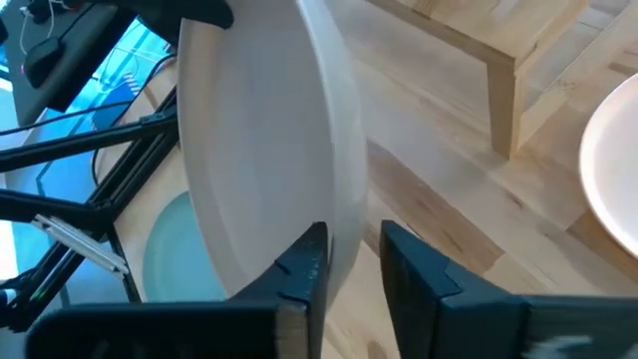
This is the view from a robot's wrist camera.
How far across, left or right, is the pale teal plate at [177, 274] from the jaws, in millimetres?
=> left 221 mm
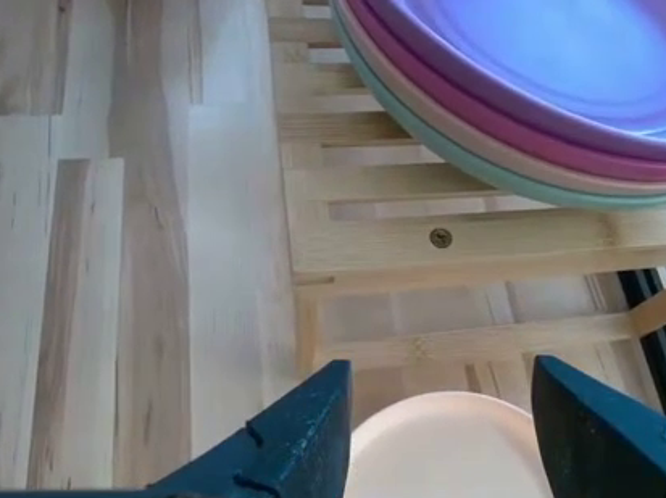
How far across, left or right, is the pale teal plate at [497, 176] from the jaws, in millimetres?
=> right 24 mm
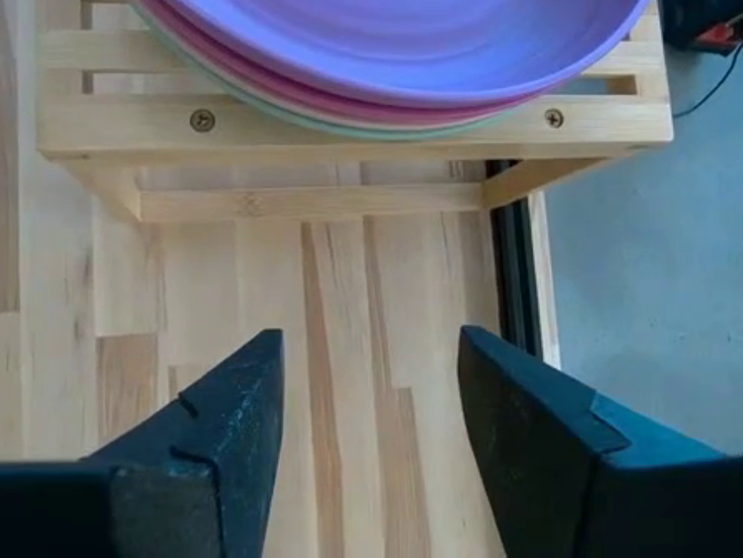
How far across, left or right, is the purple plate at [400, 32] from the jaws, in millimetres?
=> right 13 mm
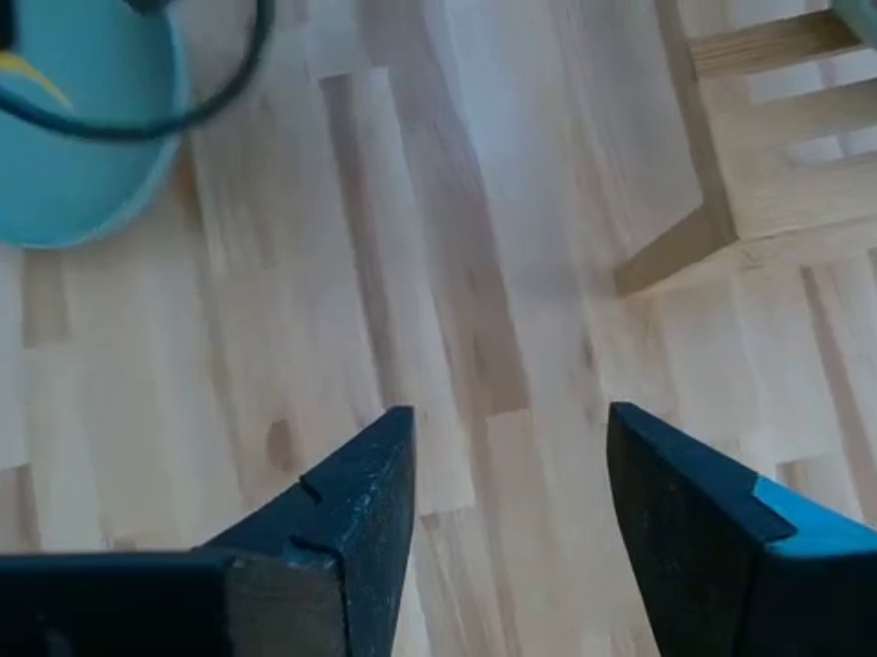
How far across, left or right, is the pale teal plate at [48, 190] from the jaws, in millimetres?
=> left 271 mm
